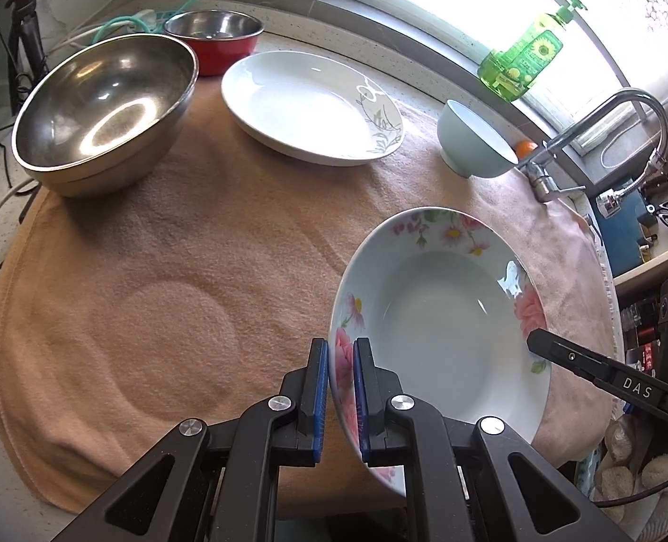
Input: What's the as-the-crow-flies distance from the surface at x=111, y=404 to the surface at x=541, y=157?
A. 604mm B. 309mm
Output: A
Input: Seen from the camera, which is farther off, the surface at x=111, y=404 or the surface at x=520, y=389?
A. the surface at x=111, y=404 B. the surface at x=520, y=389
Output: B
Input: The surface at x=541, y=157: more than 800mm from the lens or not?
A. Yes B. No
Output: B
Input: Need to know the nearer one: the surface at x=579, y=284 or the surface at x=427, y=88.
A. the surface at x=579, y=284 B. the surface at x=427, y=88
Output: A
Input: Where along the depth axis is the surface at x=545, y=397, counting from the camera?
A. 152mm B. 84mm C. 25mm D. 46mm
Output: A
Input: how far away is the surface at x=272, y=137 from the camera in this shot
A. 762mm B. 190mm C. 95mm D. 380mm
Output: B
